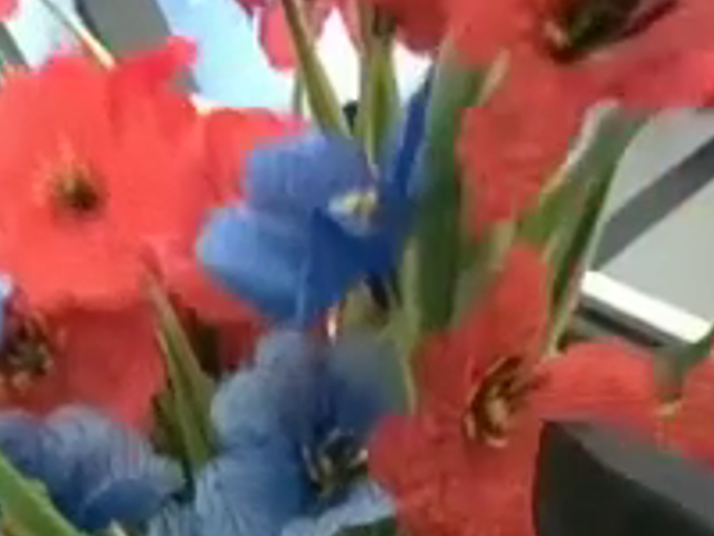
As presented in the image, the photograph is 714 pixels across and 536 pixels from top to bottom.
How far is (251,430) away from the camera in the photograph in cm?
13.4

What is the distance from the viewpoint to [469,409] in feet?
0.415

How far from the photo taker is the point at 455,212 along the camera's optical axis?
0.118m

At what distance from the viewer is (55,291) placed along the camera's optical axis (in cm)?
13.5

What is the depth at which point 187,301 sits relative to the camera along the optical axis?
143mm

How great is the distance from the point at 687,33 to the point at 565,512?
0.138ft

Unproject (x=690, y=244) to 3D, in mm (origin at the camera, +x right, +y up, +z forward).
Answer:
(472, 33, 1832)

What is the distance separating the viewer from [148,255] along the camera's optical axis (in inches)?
5.51

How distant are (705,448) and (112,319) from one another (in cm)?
6.9

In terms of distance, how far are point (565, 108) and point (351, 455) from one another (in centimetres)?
4.7

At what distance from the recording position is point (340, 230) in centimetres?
12.5

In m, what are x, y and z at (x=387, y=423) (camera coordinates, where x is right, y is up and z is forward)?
(0.003, -0.017, 0.128)

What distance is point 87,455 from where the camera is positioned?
0.454 feet

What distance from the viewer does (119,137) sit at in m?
0.145

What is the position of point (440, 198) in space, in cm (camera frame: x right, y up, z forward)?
(0.8, 0.7, 11.8)
